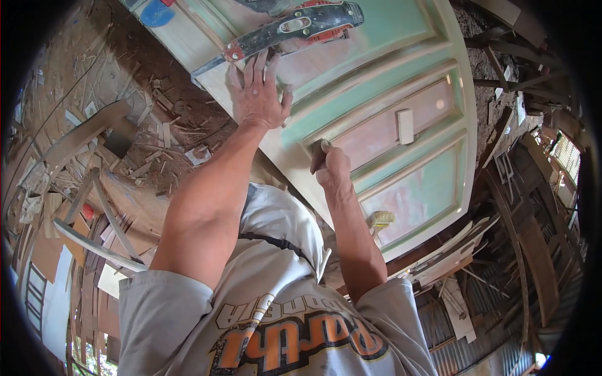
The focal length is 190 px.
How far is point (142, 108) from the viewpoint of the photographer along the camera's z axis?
0.91 m

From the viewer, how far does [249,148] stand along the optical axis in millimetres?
331

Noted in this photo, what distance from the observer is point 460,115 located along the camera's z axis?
456mm

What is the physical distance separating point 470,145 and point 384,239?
61.2 centimetres

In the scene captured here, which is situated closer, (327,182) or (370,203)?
(327,182)

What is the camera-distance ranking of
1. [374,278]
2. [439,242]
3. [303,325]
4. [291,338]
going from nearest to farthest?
1. [291,338]
2. [303,325]
3. [374,278]
4. [439,242]

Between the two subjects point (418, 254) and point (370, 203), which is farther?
point (418, 254)

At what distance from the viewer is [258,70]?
1.070ft

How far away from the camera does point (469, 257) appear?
1.25m

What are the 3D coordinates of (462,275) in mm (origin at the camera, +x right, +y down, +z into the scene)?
(2814, 1362, 2176)

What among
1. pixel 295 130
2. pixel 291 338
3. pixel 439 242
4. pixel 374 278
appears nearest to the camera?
pixel 291 338

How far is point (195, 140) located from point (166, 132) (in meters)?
0.25

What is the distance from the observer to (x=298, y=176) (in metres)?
0.56

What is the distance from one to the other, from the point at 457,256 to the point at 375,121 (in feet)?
5.01

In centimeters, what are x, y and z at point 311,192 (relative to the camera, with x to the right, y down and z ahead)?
(3.9, -0.9, 59.1)

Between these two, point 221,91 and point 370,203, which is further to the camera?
point 370,203

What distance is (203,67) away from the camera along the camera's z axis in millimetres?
238

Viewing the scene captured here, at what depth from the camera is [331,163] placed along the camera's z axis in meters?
0.42

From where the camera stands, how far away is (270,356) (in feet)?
0.45

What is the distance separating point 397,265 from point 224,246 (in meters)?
1.37

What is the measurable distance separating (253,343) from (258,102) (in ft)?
1.34

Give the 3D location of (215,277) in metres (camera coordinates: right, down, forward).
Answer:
(-0.093, 0.092, 0.189)

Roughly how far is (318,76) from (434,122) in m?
0.41
